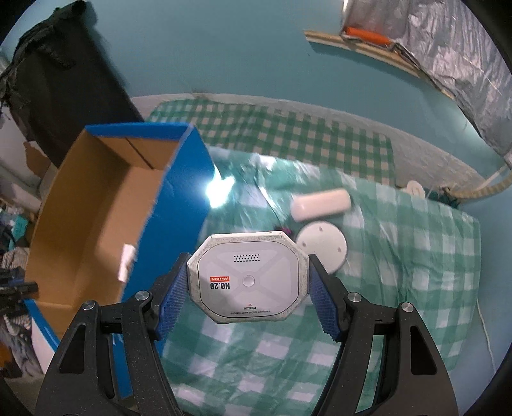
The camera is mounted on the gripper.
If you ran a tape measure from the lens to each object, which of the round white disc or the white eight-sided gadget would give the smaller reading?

the white eight-sided gadget

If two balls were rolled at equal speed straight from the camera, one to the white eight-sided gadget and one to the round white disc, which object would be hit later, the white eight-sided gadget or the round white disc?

the round white disc

